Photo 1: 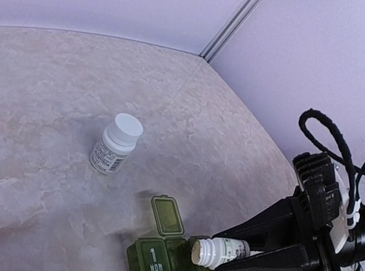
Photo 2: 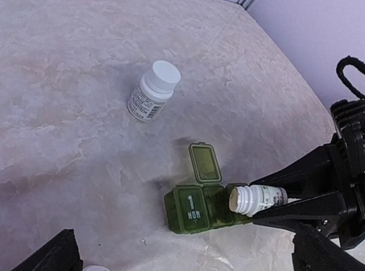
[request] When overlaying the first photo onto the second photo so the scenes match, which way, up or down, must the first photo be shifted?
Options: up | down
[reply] up
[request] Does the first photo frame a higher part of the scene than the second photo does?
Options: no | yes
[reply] yes
